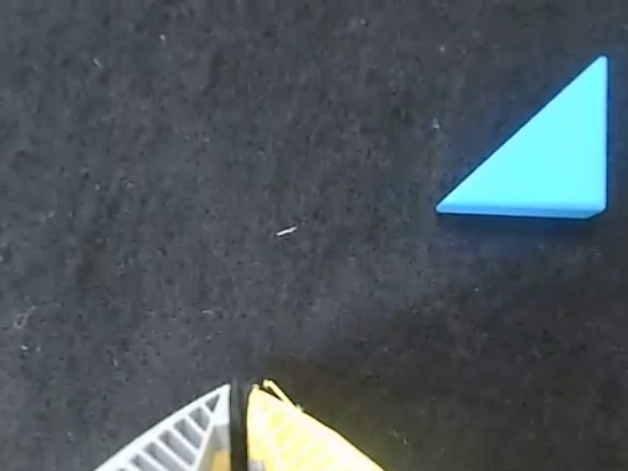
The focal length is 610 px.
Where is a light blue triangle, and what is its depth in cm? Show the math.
Location: (540, 154)
Endpoints: (517, 129), (595, 215)
Size in pixels = sqrt((595 - 517)**2 + (215 - 129)**2) = 116 px
Physical size ~ 2.4 cm
Distance = focal length * physical size / size in pixels = 610 * 2.4 / 116 = 12.6 cm
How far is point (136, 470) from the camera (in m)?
0.099
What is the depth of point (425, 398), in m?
0.135
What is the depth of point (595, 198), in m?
0.127
